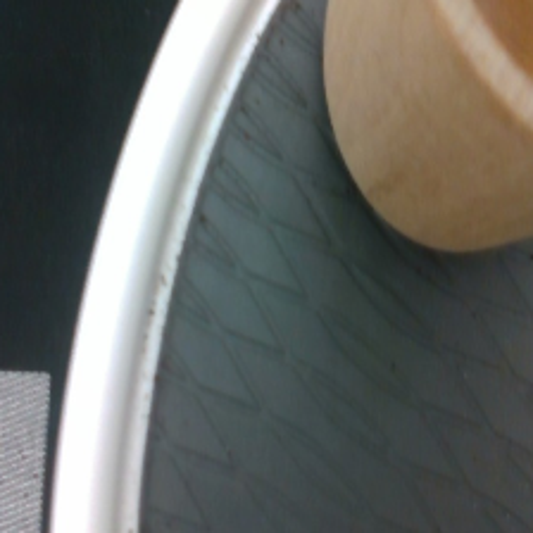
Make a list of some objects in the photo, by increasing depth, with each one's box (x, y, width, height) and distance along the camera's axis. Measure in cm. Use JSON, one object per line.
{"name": "wooden cup", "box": [324, 0, 209, 252], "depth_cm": 7.9}
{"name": "gray textured fabric", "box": [143, 0, 390, 533], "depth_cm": 13.4}
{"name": "gray textured fabric", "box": [0, 371, 50, 162], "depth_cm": 30.1}

